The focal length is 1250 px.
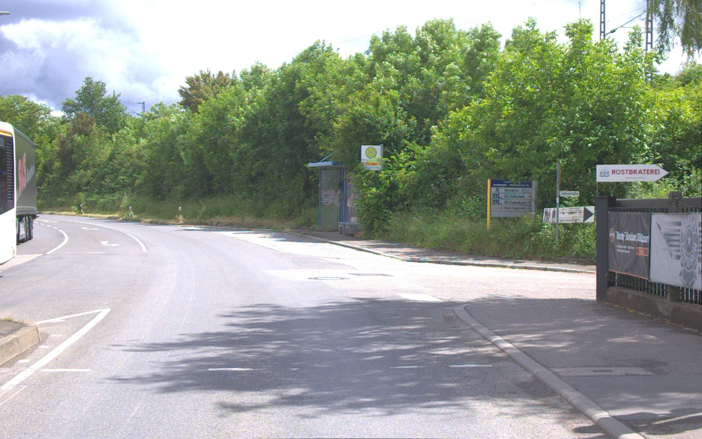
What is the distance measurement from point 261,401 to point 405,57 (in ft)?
136

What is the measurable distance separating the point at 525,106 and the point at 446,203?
6307mm

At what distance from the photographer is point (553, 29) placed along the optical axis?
35.8 m

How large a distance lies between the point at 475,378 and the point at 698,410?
2261mm

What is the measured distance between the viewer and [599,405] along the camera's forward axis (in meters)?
8.95

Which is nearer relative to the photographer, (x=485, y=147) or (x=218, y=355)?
(x=218, y=355)

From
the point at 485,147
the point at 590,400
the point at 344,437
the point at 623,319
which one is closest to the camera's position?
the point at 344,437

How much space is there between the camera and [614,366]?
424 inches

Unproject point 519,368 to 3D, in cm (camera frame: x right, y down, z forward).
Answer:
(150, 133, 1098)

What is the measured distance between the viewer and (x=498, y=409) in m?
8.96

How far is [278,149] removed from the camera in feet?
206

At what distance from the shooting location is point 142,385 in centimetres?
1015

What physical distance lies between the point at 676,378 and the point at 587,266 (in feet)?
73.4

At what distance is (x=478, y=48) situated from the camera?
4229 cm

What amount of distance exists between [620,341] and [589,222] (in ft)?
71.9

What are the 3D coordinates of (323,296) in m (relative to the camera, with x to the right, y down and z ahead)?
(-0.38, 1.23, 18.98)

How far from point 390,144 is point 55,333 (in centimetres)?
3279

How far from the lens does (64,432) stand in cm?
813

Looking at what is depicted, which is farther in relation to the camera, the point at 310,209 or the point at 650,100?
the point at 310,209

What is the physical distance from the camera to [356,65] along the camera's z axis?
5661cm

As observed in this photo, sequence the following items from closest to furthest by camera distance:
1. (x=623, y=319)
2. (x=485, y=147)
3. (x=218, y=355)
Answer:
1. (x=218, y=355)
2. (x=623, y=319)
3. (x=485, y=147)

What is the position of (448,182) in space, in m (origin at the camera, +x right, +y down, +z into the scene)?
(3.43, -1.10, 43.10)

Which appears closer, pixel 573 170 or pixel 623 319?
pixel 623 319
